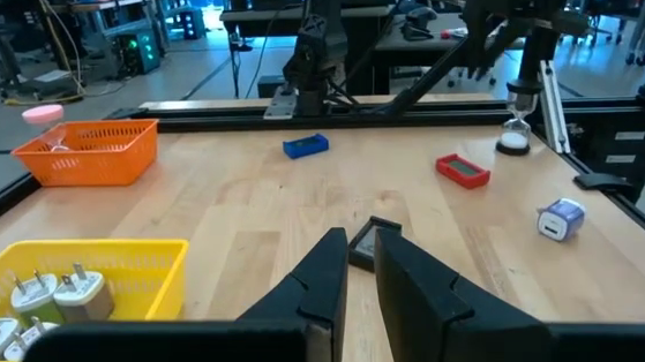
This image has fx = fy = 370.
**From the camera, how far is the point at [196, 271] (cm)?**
35.3

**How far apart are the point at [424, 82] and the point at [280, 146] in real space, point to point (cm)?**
25.5

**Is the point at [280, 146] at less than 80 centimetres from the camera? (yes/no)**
Yes

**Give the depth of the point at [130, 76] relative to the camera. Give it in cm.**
419.2

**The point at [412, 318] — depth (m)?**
0.073

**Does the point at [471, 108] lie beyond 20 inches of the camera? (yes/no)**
Yes

